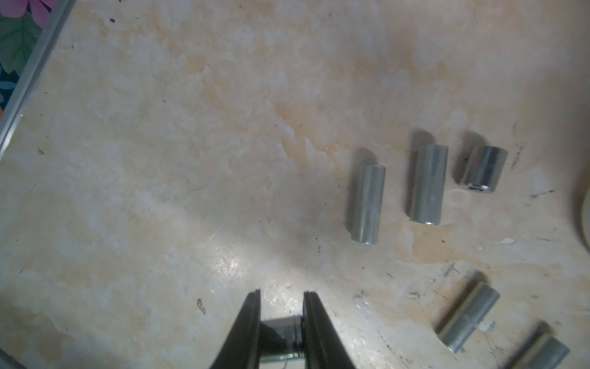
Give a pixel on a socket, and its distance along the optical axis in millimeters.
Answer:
(284, 327), 79 millimeters

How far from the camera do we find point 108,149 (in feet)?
0.534

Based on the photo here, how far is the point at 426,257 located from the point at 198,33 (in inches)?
8.94

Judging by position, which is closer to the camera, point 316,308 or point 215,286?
point 316,308

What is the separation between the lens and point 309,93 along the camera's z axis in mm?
151

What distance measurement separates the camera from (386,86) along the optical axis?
14.6 centimetres

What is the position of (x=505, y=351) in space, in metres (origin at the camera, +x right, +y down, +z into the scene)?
(0.146, 0.104, 0.138)

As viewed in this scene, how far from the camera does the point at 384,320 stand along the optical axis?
14.4 centimetres

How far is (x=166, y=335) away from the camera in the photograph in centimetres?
15.6

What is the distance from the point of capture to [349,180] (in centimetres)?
14.7

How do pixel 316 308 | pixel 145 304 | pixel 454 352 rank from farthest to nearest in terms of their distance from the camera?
1. pixel 145 304
2. pixel 454 352
3. pixel 316 308

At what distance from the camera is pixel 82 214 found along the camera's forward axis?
16.3 centimetres

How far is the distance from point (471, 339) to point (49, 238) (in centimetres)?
32.3

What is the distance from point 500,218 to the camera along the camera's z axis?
13.9cm

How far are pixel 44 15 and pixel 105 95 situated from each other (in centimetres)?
8.4

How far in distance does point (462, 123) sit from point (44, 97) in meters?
0.321

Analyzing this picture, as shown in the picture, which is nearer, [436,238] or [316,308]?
[316,308]

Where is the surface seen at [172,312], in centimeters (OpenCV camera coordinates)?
(-8.7, 9.1, 15.6)
